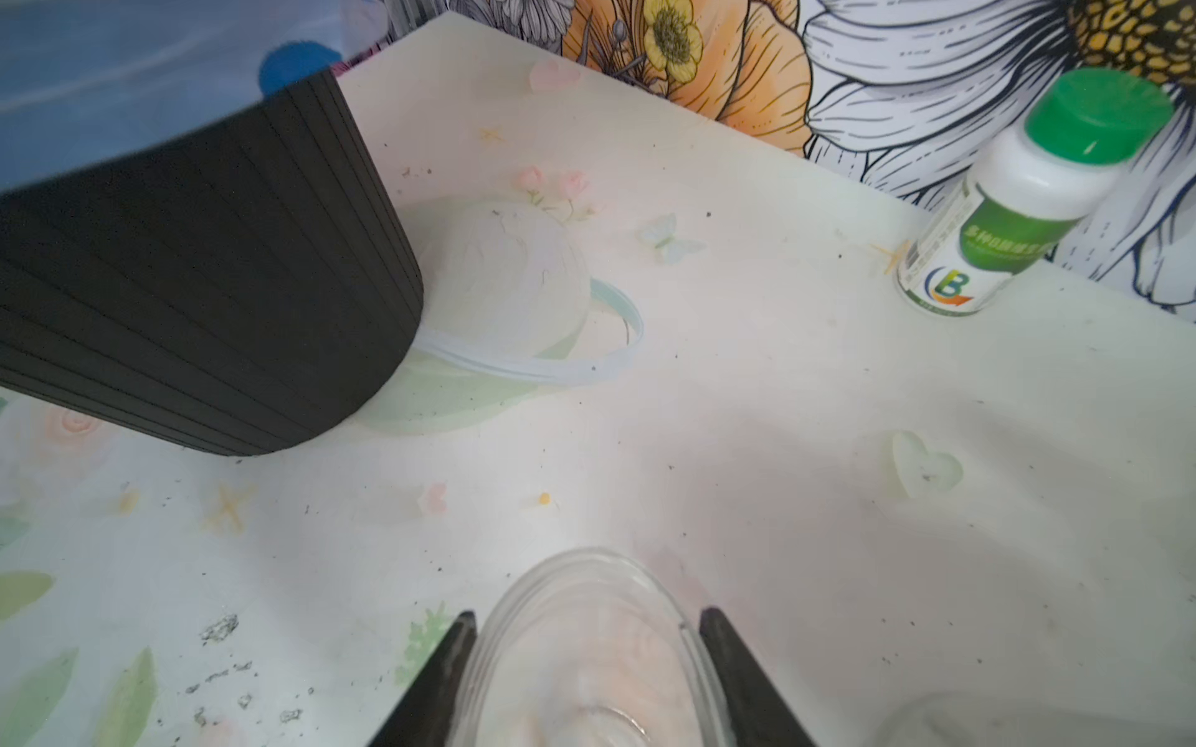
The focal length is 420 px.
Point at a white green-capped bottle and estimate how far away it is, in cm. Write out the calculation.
Position in the image: (1040, 177)
Endpoints: (988, 144), (1068, 230)
Size in pixels = sqrt((1068 - 988)^2 + (230 - 144)^2) = 117 px
Physical size ≈ 5.0 cm
Distance from the camera = focal length * physical size / size in pixels = 420 * 5.0 / 117 = 17.9 cm
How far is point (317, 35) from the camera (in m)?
0.13
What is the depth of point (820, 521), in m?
0.21
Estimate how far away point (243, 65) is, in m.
0.11
